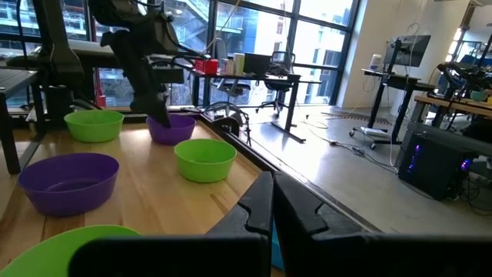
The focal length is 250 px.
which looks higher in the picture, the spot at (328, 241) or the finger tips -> the finger tips
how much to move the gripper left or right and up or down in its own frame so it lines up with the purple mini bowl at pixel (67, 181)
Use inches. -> 11.8 in left, then 5.7 in down
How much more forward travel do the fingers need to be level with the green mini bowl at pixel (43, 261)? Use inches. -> 3.0 in
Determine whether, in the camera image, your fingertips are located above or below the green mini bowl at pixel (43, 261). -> above
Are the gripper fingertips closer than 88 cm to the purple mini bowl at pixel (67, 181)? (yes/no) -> yes
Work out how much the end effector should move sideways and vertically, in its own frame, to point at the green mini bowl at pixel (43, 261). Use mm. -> 201 mm left, then 128 mm down
